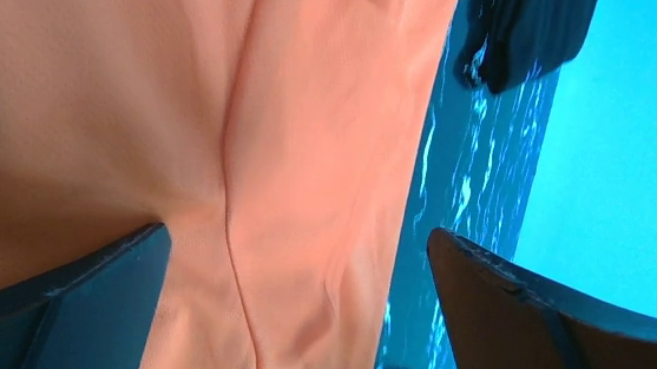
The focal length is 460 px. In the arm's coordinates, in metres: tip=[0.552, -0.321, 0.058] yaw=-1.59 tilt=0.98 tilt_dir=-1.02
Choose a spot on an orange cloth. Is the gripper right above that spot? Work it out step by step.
Orange cloth: pixel (204, 61)
Spot straight below the gripper: (240, 210)
Offset right in the image ≈ -0.011 m
Offset up in the image ≈ 0.054 m
Image right, in the arm's axes = (cos(yaw), sin(yaw)) = (cos(-1.59), sin(-1.59)) = (-0.019, -1.000)
Image up, in the arm's axes = (-sin(yaw), cos(yaw)) = (1.000, -0.019)
Move = offset right * image right + offset up * image up = -0.011 * (-0.019, -1.000) + 0.054 * (1.000, -0.019) = (0.054, 0.010) m
Goal = tip + move = (0.552, -0.321) + (0.054, 0.010) = (0.606, -0.311) m
Distance to move = sqrt(0.054^2 + 0.010^2) = 0.055 m
Lined up (within 0.02 m)? 0.055 >= 0.02, so no
